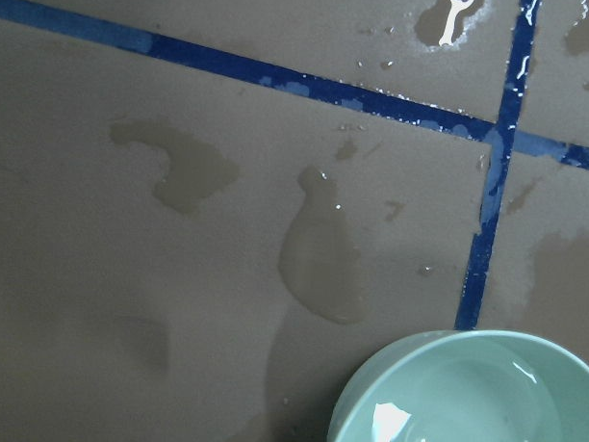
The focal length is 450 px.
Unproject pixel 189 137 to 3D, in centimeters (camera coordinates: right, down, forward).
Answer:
(-4.3, -3.5, 18.5)

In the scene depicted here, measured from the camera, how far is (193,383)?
0.611ft

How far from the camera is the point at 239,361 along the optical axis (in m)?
0.19

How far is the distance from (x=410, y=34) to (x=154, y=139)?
0.12 metres

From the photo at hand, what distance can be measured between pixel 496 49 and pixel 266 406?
7.38 inches

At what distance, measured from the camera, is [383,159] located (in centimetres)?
19.5

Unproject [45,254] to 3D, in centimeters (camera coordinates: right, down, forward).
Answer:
(-9.9, 1.3, 17.9)

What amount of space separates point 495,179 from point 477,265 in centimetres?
3.9

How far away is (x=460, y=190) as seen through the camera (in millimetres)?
199

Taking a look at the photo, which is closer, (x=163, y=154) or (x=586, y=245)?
(x=163, y=154)

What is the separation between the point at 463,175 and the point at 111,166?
151 millimetres

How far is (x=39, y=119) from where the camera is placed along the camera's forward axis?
179 millimetres

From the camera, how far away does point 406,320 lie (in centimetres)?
19.6

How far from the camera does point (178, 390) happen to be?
0.608 ft

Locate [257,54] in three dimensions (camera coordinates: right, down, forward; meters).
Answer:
(-0.016, -0.070, 0.189)

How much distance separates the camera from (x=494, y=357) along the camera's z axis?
185 mm

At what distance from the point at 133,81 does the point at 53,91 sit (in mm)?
31

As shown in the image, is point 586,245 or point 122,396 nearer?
point 122,396

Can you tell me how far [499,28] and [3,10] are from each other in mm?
209

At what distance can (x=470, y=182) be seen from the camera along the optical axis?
20.0 cm
